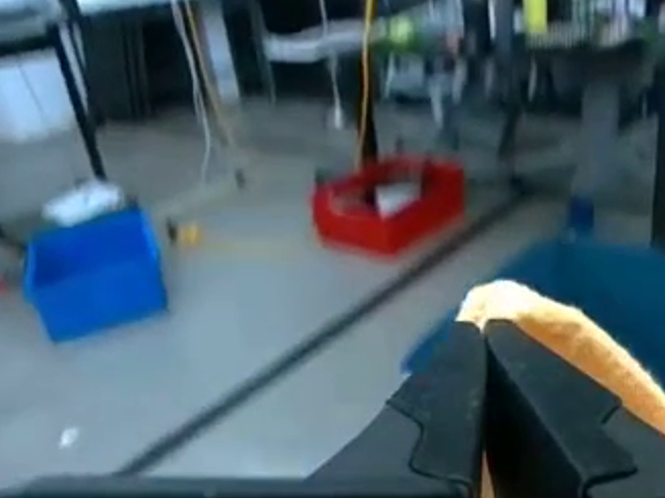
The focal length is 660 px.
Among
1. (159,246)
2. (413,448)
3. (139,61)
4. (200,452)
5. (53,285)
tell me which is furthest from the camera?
(139,61)

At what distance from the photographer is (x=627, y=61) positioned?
6.208 ft

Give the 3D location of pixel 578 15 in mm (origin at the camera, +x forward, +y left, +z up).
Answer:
(2204, -859, 817)

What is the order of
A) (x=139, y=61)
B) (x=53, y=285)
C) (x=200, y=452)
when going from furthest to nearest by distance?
(x=139, y=61)
(x=53, y=285)
(x=200, y=452)

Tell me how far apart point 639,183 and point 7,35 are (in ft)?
9.56

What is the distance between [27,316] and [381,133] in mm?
1944

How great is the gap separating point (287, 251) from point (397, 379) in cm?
103.1

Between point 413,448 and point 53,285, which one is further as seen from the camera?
point 53,285

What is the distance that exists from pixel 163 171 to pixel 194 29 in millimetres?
1304

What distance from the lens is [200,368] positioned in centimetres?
214.5

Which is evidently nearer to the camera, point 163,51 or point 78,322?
point 78,322

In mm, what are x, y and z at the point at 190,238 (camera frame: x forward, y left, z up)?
(3064, 632, 46)

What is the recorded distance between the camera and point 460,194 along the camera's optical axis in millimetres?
2958

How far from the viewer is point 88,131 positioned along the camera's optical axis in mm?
3523

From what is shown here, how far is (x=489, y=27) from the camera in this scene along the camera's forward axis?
219.2cm

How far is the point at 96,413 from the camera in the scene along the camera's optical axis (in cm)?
201.6

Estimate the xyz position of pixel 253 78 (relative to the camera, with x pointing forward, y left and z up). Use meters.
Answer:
(5.021, 0.580, 1.282)

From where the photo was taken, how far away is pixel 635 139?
3098 mm

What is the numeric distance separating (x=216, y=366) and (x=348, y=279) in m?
0.64

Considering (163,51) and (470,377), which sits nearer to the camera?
(470,377)

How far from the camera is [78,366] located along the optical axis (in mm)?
2260

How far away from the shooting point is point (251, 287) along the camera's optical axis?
2595 millimetres

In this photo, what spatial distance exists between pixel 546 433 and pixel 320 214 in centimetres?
275.5
